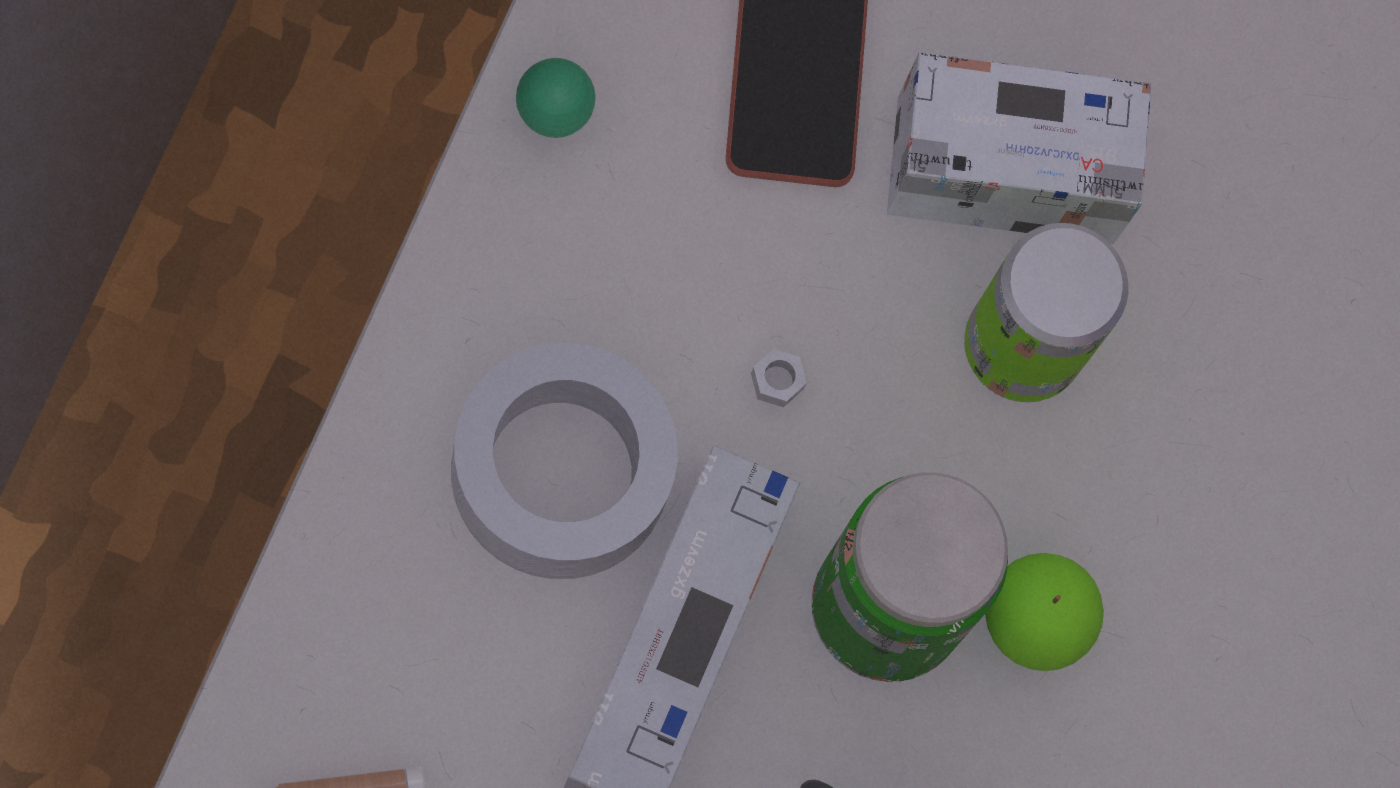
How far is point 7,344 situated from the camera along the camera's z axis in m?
2.583

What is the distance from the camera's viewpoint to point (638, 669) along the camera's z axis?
196.8 centimetres

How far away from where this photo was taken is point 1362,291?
2.106 meters

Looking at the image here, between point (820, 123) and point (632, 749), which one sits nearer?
point (632, 749)

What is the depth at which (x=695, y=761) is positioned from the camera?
200.4cm

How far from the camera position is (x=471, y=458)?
6.505ft

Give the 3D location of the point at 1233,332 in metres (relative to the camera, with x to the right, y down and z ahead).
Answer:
(0.290, -0.033, 2.093)

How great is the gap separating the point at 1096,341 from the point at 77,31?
747 mm

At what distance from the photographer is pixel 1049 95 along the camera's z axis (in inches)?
80.16

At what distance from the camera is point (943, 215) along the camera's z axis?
208.0 cm

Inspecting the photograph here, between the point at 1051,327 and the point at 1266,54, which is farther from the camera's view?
the point at 1266,54

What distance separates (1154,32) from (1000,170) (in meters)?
0.167

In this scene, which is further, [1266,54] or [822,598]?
[1266,54]

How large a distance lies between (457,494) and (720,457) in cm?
13.9

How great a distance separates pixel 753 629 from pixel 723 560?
5.6cm

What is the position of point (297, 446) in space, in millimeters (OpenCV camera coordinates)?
(-297, 39, 2833)

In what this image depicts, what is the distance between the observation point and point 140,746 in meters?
2.766
